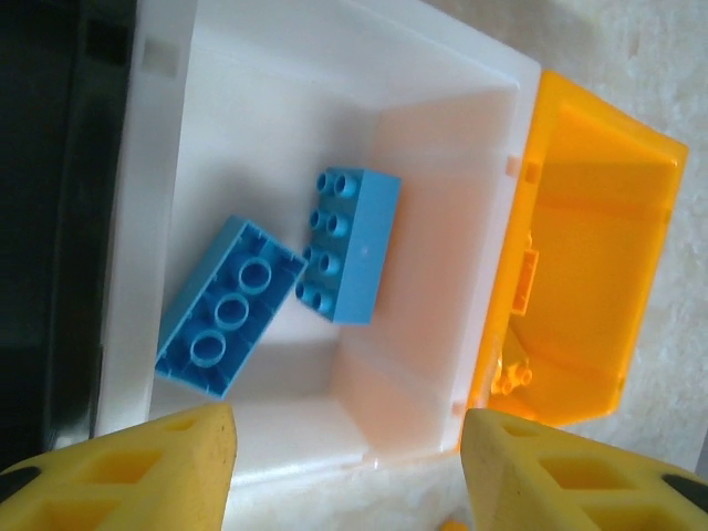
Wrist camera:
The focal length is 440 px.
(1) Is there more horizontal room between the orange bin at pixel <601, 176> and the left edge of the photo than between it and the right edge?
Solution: yes
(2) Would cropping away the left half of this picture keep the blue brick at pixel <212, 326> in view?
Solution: no
